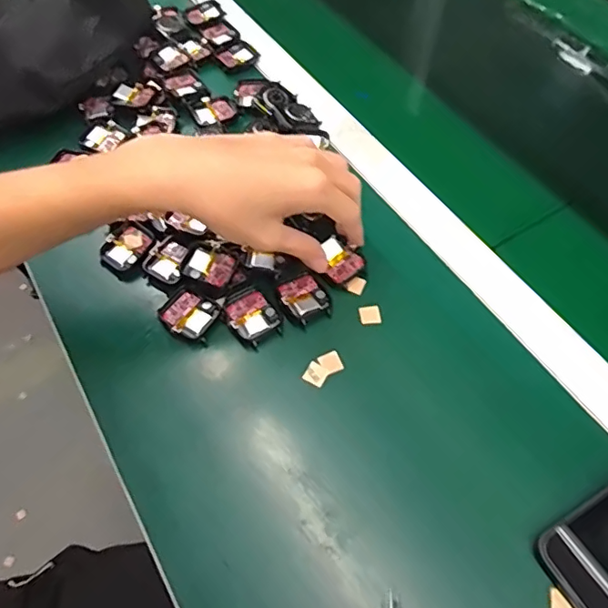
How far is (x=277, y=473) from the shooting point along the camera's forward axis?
1.169 ft

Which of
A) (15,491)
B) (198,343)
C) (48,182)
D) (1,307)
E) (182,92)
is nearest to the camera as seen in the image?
(48,182)

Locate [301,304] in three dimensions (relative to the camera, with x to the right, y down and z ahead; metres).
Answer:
(-0.002, 0.000, 0.409)

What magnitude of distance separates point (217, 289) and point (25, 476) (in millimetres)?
889

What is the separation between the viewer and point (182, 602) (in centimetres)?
33.0

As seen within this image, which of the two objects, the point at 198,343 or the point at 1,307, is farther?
the point at 1,307

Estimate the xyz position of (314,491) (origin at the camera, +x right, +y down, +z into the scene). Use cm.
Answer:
(0.7, 12.4, 35.0)

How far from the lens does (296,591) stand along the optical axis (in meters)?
0.33

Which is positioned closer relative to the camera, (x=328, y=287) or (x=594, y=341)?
(x=328, y=287)

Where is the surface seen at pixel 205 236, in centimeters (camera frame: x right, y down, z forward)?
(-8.3, -5.7, 43.8)

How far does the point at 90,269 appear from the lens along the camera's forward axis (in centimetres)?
44.2

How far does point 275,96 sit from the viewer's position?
52.2 cm

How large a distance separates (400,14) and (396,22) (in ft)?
0.09

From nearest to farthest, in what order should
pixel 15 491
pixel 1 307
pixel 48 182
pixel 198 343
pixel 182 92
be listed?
pixel 48 182
pixel 198 343
pixel 182 92
pixel 15 491
pixel 1 307

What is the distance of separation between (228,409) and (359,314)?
0.409 feet

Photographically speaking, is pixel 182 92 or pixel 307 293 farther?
pixel 182 92

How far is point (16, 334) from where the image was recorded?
1223 mm

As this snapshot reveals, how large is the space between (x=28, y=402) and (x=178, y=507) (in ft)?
3.07

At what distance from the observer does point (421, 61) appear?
1.01 meters

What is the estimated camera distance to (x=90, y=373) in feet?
1.31

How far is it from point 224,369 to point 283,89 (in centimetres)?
30.8

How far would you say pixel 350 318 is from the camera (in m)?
0.41

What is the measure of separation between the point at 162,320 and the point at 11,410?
907 mm
